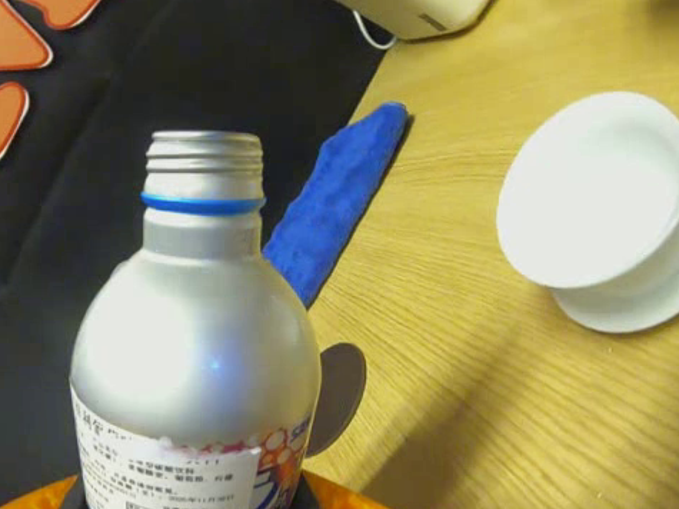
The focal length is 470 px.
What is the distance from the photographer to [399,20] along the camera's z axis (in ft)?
1.462

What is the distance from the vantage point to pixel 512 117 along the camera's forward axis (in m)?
0.270

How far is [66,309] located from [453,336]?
42.8cm

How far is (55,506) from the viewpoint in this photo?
8.6 cm

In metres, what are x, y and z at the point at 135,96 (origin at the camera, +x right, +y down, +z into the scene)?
(-0.205, -0.200, 0.431)

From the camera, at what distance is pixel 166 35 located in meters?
0.434

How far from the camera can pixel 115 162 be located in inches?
17.11

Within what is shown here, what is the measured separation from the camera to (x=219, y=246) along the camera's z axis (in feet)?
0.275

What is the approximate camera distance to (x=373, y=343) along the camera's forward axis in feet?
0.855

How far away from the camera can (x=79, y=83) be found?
40.0 cm

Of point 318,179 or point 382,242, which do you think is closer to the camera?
point 382,242

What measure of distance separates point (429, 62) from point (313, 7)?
208mm

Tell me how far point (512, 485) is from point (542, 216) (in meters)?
0.097

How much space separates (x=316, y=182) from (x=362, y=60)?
242mm

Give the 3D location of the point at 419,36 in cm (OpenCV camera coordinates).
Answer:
(11.2, -27.3, 46.2)

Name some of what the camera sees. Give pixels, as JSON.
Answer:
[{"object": "silver water bottle", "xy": [193, 372]}, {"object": "teacup", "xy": [596, 189]}]

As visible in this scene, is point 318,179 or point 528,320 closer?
point 528,320
